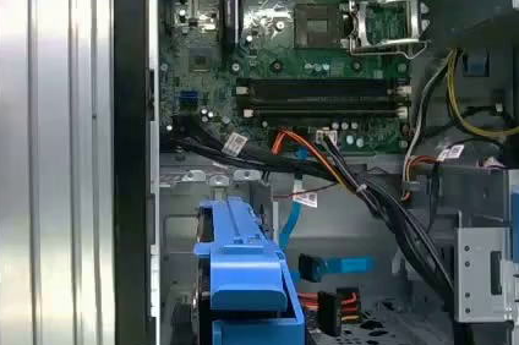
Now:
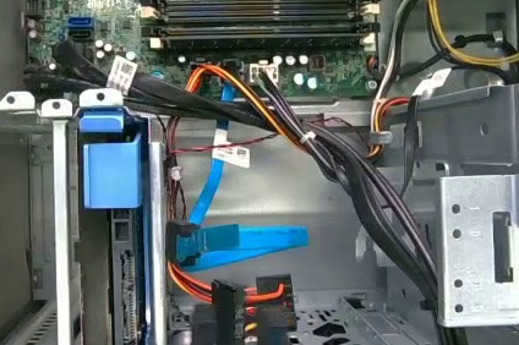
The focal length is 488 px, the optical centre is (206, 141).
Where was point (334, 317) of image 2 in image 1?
[373, 316]
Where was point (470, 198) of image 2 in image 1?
[476, 242]
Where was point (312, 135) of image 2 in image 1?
[364, 186]
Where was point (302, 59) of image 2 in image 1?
[353, 125]
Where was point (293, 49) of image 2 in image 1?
[346, 117]
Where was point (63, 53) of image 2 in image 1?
[187, 124]
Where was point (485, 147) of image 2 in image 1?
[486, 205]
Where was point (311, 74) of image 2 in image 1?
[359, 135]
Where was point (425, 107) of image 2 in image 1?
[446, 171]
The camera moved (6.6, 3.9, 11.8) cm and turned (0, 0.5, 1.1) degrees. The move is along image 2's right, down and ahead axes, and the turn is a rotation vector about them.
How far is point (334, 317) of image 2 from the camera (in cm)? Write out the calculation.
In image 1: (373, 316)
Lens distortion: small
Without the rotation = (373, 316) rotated by (0, -0.5, -1.1) degrees = (372, 312)
Parallax in x = 372 - 334 = 38 px
Pixels from centre = 372 - 206 = 166 px
Depth = (focal length × move right - pixels from centre × move ahead) / parallax = (488 × 6.6 - 166 × 11.8) / 38 = (3220.8 - 1958.8) / 38 = 1262 / 38 = 33.2 cm
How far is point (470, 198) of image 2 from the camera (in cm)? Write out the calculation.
In image 1: (476, 242)
Lens distortion: small
Without the rotation = (476, 242) rotated by (0, -0.5, -1.1) degrees = (472, 236)
Parallax in y = 236 - 198 = 38 px
Pixels from centre = 236 - 141 = 95 px
Depth = (focal length × move down - pixels from centre × move ahead) / parallax = (488 × 3.9 - 95 × 11.8) / 38 = (1903.2 - 1121) / 38 = 782.2 / 38 = 20.6 cm
